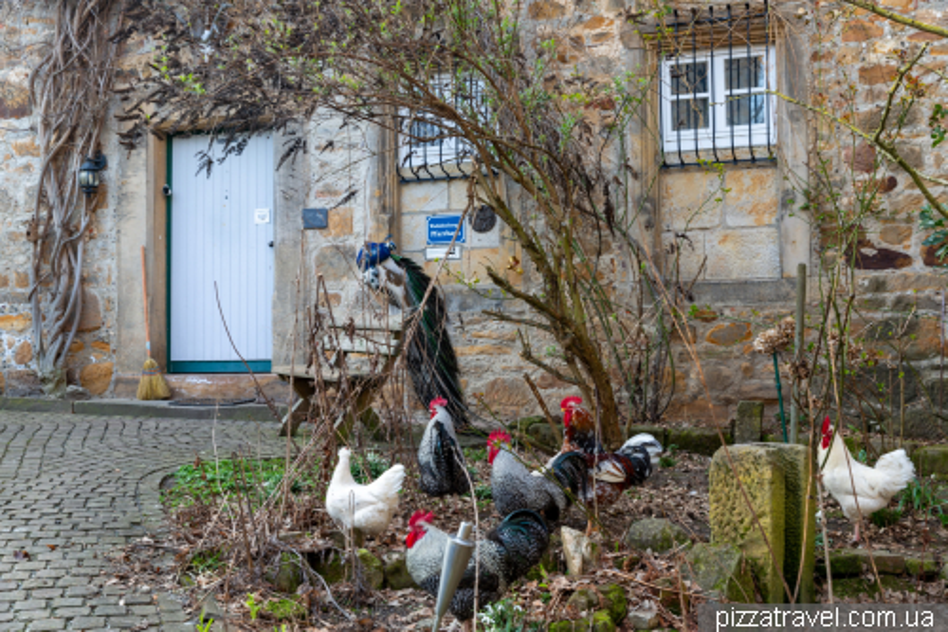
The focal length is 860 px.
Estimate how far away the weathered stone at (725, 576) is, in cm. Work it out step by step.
Edges: (686, 554), (756, 600)
Physical span ~ 25.7 cm
Span in the image = sqrt((756 - 686)**2 + (600 - 554)**2) = 84 px
Distance = focal length * physical span / span in the image = 860 * 25.7 / 84 = 263.1 cm
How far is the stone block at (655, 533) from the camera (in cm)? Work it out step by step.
Edges: (626, 532), (687, 539)
Physical span ~ 22.7 cm
Span in the image = sqrt((687 - 626)**2 + (539 - 532)**2) = 61 px
Distance = focal length * physical span / span in the image = 860 * 22.7 / 61 = 320.0 cm
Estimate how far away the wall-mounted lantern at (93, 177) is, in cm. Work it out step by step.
Edges: (101, 153), (85, 194)
Physical span ~ 41.8 cm
Span in the image = sqrt((101 - 85)**2 + (194 - 153)**2) = 44 px
Distance = focal length * physical span / span in the image = 860 * 41.8 / 44 = 817.0 cm
